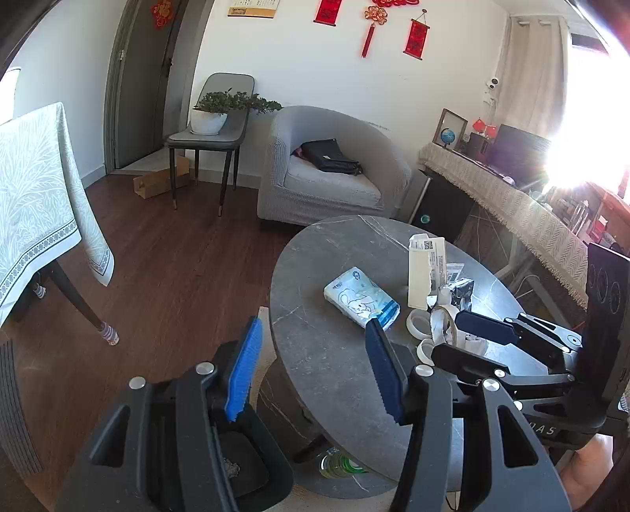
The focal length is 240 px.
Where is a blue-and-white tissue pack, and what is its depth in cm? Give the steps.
Pixel: (353, 292)
Opposite edges: (336, 278), (389, 326)
Apparent span = sqrt((389 - 336)^2 + (326 - 278)^2) = 72 px
Actual span ≈ 7.6 cm
Depth = focal length * actual span / apparent span = 240 * 7.6 / 72 = 25.3 cm
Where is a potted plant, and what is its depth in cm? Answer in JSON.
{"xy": [208, 116], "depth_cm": 104.3}
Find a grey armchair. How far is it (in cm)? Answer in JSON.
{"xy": [296, 192], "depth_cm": 107.1}
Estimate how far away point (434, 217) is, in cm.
155.7
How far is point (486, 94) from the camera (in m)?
1.164
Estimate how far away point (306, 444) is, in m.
0.428
